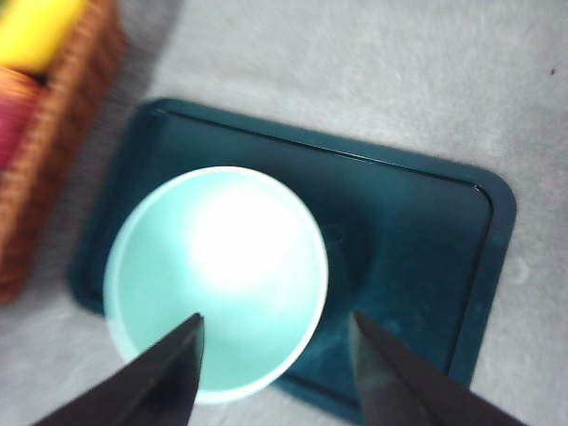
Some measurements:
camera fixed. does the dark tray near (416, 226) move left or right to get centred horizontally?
left
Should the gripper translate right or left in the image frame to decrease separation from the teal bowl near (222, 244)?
left
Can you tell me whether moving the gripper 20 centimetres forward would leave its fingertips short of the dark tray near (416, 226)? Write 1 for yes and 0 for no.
0
